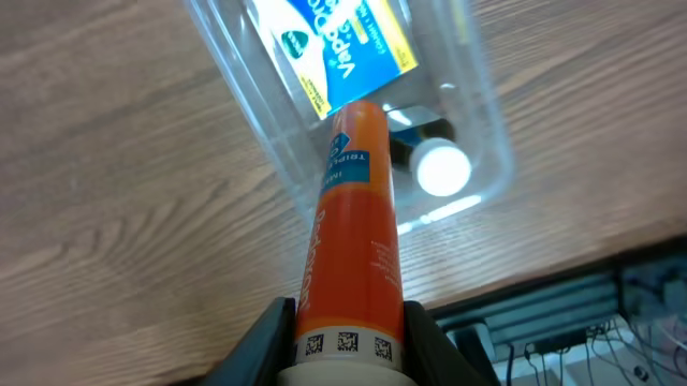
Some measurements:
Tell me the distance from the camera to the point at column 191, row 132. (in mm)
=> approximately 301 millimetres
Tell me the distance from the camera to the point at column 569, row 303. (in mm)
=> approximately 346 millimetres
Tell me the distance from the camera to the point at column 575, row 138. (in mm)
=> approximately 302 millimetres
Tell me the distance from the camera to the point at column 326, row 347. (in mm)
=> approximately 72 millimetres
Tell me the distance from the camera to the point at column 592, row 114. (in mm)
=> approximately 294 millimetres
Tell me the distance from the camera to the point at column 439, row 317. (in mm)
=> approximately 359 millimetres
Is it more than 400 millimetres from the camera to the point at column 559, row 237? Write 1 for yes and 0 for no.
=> 0
